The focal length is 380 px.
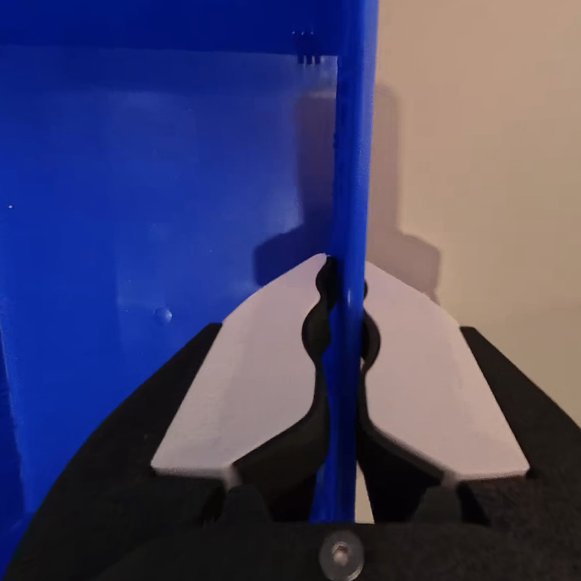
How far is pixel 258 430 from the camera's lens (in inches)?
2.74

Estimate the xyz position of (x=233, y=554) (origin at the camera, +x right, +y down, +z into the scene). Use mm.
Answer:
(-7, 34, 50)

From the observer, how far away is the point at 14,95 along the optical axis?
208mm

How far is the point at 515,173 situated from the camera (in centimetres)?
17.4

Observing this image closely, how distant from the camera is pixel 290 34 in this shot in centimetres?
16.6

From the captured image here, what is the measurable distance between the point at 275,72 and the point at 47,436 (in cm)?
23.7

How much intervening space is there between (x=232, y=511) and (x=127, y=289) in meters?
0.179

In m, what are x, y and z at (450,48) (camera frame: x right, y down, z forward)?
(0.078, -0.115, 0.171)

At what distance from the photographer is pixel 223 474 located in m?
0.064

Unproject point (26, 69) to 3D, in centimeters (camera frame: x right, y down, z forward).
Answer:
(-12.3, -10.6, 20.4)

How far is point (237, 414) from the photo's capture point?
0.073 m

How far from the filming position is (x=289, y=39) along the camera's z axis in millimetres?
170

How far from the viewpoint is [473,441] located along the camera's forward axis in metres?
0.063

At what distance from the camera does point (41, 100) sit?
206 millimetres
